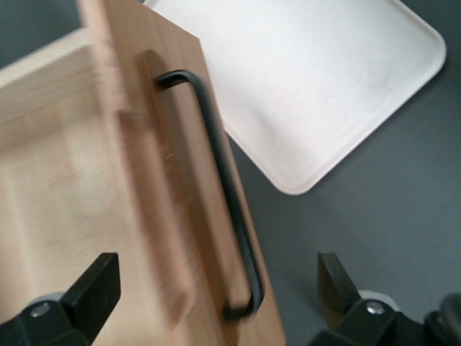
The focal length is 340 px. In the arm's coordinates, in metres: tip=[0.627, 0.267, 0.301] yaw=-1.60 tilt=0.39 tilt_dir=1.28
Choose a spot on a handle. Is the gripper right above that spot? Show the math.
Handle: pixel (228, 194)
Where the gripper would land: (318, 174)
Gap right in the image ≈ -0.017 m
Gap up in the image ≈ 0.020 m (as if seen from straight overhead; perspective puts the point's pixel below the landing spot)
Image right, in the arm's axes = (cos(yaw), sin(yaw)) = (cos(-1.60), sin(-1.60)) = (-0.029, -1.000)
Image up, in the arm's axes = (-sin(yaw), cos(yaw)) = (1.000, -0.029)
Move = gap right · image right + gap up · image up = -0.017 · (-0.029, -1.000) + 0.020 · (1.000, -0.029) = (0.020, 0.016) m
New position = tip + move = (0.627, 0.267) + (0.020, 0.016) = (0.647, 0.283) m
Length of the move = √(0.020² + 0.016²) = 0.026 m
Lined up (within 0.02 m)? 0.026 ≥ 0.02, so no
